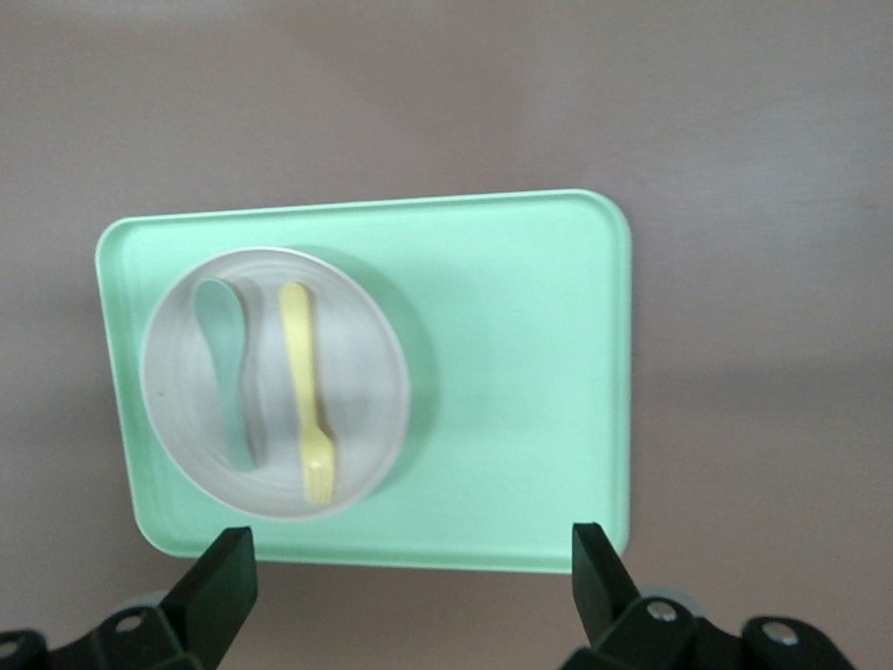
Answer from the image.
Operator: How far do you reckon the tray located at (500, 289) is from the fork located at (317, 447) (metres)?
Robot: 0.175 metres
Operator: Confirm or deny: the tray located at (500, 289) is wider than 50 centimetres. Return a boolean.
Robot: false
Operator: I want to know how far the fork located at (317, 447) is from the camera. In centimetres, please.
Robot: 39.4 centimetres
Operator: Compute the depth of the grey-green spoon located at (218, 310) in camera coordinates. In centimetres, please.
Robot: 37.9 centimetres
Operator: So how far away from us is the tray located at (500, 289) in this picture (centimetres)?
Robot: 36.4 centimetres
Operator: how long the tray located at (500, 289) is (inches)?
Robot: 14.9 inches
